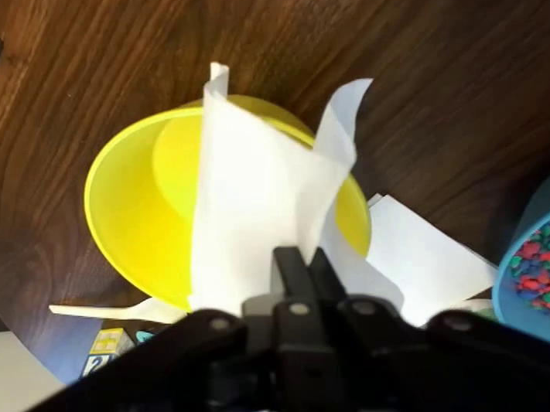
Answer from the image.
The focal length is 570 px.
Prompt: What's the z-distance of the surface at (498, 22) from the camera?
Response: approx. 12.6 inches

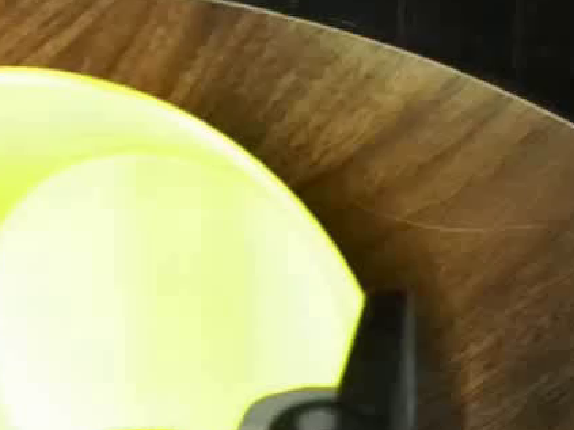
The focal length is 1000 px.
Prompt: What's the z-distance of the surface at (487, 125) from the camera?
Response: approx. 10.9 inches

